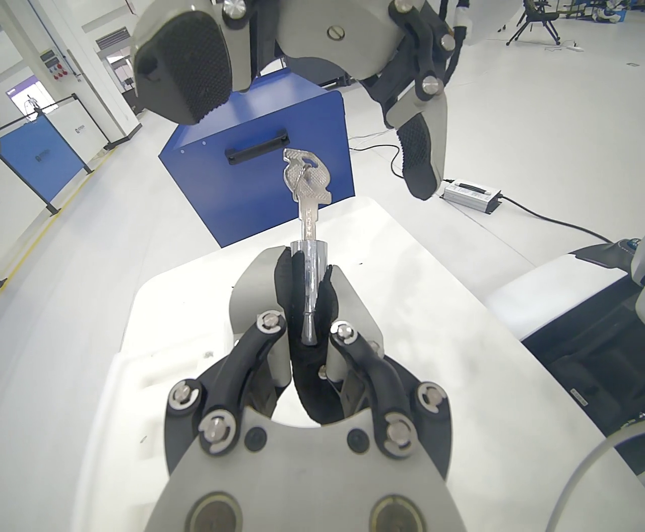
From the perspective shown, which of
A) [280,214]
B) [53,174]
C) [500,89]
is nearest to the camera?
[280,214]

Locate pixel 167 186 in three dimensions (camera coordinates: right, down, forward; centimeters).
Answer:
(-157.0, -92.8, 262.4)

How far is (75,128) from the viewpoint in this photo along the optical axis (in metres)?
3.956

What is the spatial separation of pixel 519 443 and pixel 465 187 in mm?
1488

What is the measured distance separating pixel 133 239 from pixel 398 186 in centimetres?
217.2

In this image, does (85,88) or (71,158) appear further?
(85,88)

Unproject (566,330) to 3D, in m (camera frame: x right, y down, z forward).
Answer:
(0.610, 0.143, 0.527)

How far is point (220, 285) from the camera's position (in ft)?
1.635

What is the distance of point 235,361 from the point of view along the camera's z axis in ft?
0.237

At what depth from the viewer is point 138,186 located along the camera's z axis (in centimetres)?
288.7

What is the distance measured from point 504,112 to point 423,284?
8.725 feet

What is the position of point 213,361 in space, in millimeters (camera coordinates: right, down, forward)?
(-138, 133, 347)

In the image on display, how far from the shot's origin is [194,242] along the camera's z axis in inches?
68.96

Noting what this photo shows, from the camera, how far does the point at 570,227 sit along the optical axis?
3.562 ft

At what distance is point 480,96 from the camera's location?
2.326m

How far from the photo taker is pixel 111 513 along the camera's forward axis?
9.45 inches

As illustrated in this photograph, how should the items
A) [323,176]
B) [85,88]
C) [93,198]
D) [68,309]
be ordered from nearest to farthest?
[323,176] → [68,309] → [93,198] → [85,88]

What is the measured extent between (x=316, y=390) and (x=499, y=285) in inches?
47.11

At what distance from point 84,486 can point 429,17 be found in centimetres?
53.0

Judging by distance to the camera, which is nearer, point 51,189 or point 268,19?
point 268,19

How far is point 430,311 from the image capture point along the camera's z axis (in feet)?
1.142

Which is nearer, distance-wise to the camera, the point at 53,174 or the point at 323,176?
the point at 323,176

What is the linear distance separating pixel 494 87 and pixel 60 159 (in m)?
6.012
